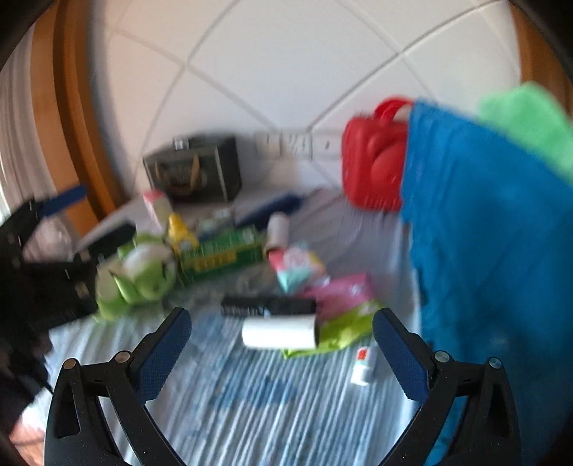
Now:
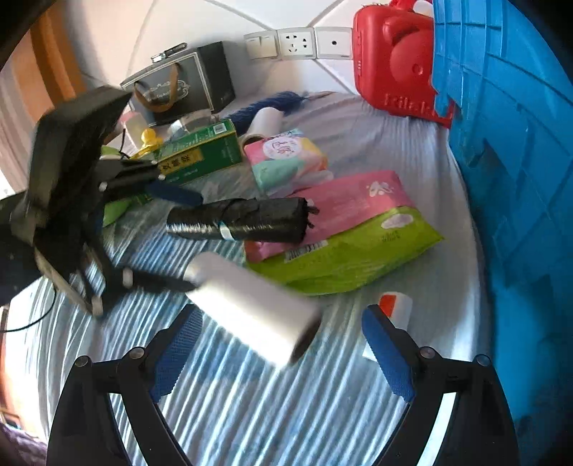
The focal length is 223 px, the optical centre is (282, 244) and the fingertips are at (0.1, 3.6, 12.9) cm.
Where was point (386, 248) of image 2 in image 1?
[361, 325]
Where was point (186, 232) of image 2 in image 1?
[238, 313]
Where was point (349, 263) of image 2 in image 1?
[340, 335]
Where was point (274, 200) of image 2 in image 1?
[297, 300]
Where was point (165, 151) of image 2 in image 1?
[207, 248]
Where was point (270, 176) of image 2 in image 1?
[292, 283]
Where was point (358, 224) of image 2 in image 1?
[345, 312]
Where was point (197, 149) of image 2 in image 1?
[233, 252]
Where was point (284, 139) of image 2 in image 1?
[297, 252]
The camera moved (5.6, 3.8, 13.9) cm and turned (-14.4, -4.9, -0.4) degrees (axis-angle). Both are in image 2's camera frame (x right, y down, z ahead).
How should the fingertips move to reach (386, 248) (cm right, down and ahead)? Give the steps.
Match in image 1: (361, 325)
Lens distortion: too large to triangulate
Depth: about 16.1 cm
Right of the camera: about 8.2 cm
Down from the camera: about 0.3 cm
From the fingertips = (right, down, depth) - fingertips = (8.2, 0.3, 16.1) - (0.1, 3.6, 12.9) = (8.1, -3.3, 3.2) cm
Would the fingertips close on that exact spot? no
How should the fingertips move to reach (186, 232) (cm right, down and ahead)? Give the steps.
Match in image 1: (238, 313)
Lens distortion: small
With the camera's turn undone = (238, 313) rotated by (14.4, 4.9, 0.4) degrees = (259, 254)
Disparity in x = 259 - 186 = 73 px
Pixels from centre = 259 - 282 = -23 px
Depth = (focal length * move right - pixels from centre * move ahead) / disparity = (223 * 5.6 - (-23) * 13.9) / 73 = (1248.8 - (-319.7)) / 73 = 1568.5 / 73 = 21.5 cm
Right of the camera: about -9.9 cm
Down from the camera: about -1.2 cm
From the fingertips = (right, down, depth) - fingertips = (-9.9, -1.2, 21.5) - (0.1, 3.6, 12.9) = (-10.0, -4.8, 8.6) cm
Would the fingertips close on that exact spot? no
